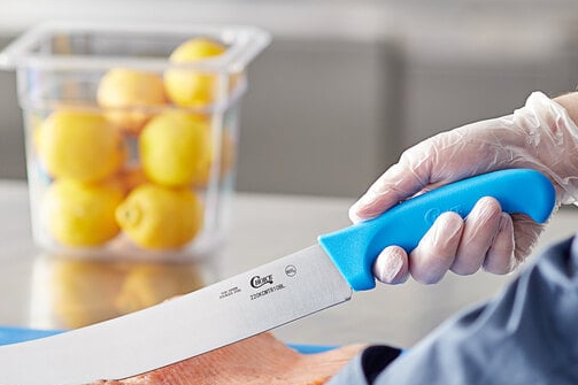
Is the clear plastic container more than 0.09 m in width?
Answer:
Yes
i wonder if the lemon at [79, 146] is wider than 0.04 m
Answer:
Yes
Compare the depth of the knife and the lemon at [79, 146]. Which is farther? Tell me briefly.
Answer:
That would be the lemon.
